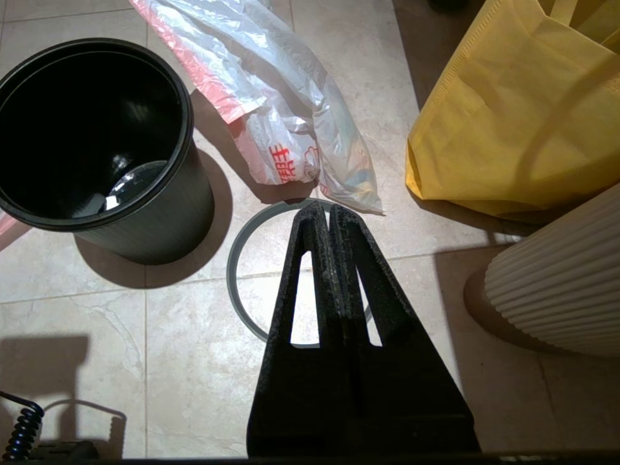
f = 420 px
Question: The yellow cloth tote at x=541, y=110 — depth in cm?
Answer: Roughly 46.5 cm from the viewpoint.

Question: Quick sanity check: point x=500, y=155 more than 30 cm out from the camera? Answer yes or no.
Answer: Yes.

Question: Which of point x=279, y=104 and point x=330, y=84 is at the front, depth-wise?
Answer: Closer: point x=279, y=104

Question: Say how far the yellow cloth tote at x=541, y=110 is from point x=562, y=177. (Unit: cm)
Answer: The distance is about 9.8 cm.

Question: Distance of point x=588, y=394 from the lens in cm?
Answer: Point x=588, y=394 sits about 64.0 cm away.

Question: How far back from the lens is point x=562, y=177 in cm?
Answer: Estimated at 51.2 cm.

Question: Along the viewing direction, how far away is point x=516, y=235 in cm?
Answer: 71.4 cm from the camera.

